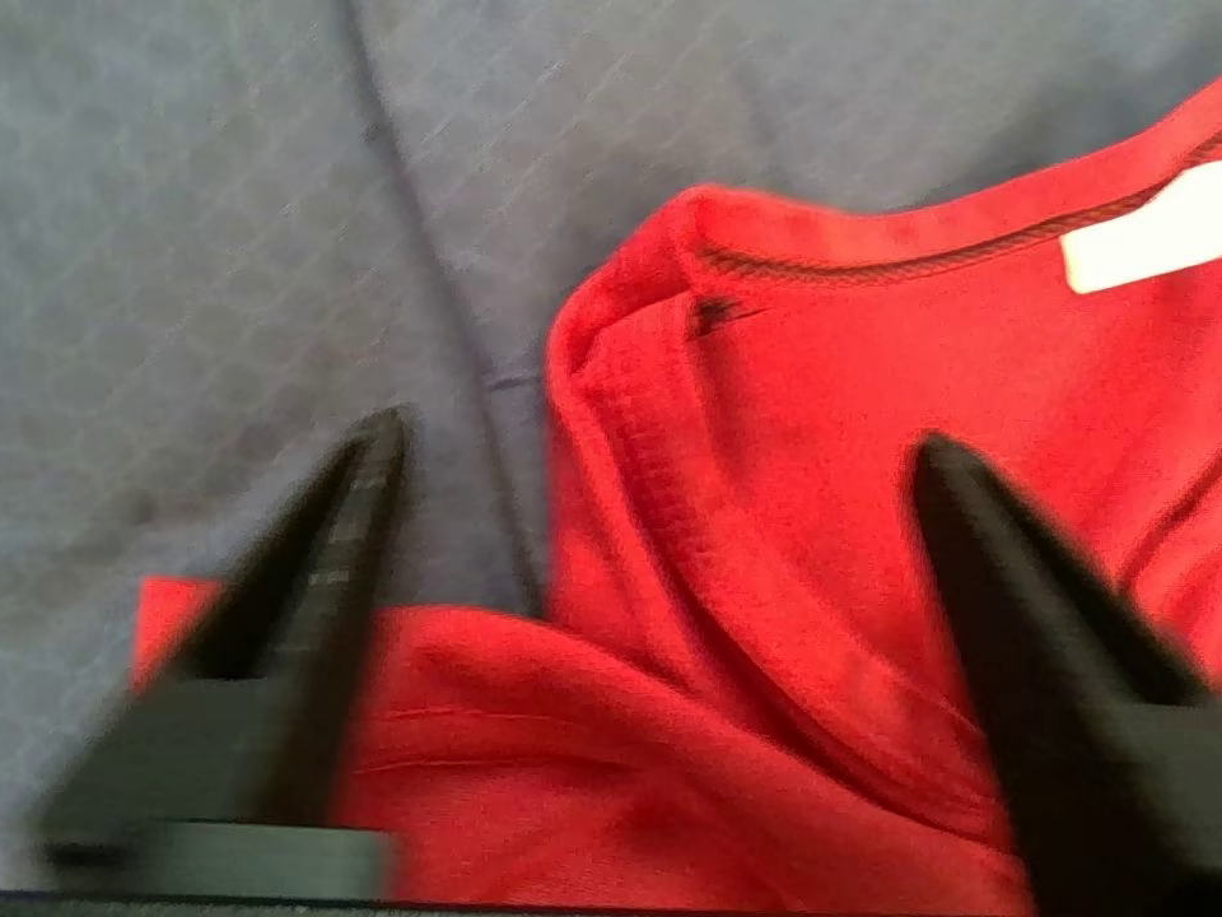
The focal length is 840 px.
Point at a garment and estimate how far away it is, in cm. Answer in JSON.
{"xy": [698, 746], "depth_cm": 11.1}
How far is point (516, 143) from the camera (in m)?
0.125
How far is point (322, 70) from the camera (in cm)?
12.0
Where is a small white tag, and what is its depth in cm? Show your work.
Location: (1179, 231)
Edge pixels: (1154, 196), (1178, 269)
Apparent size = √((1178 - 1154)² + (269 - 196)²) = 77 px
Real size ≈ 1.3 cm
Distance from the camera = focal length · real size / apparent size = 840 · 1.3 / 77 = 14.2 cm
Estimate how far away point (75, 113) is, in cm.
11.4
